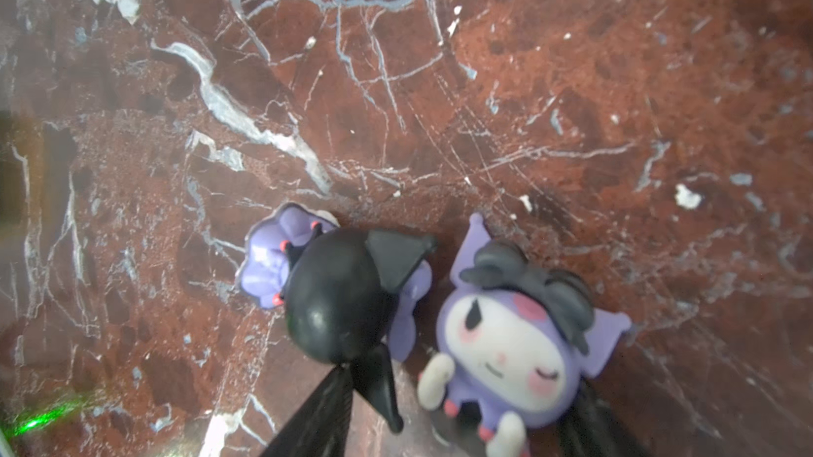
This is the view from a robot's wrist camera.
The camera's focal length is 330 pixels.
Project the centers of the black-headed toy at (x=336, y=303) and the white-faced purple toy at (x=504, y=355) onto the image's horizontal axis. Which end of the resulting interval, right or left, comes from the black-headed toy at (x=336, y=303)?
left
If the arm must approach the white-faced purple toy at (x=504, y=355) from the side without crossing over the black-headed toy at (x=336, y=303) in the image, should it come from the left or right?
right
